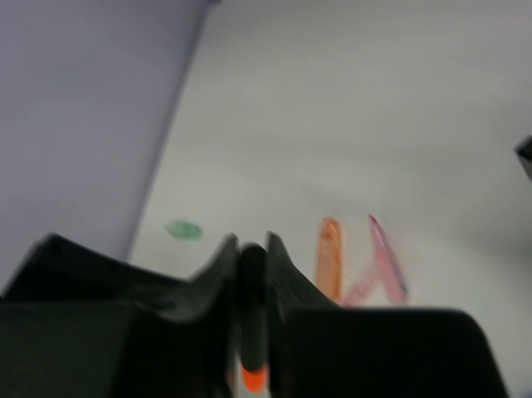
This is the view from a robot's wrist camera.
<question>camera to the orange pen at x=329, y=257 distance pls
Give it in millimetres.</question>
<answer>338</answer>
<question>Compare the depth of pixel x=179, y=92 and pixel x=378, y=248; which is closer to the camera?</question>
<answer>pixel x=378, y=248</answer>
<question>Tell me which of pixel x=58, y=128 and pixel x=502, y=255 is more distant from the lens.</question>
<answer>pixel x=58, y=128</answer>
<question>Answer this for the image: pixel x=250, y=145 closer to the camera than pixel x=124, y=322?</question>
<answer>no</answer>
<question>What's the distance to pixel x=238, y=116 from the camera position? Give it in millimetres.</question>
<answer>540</answer>
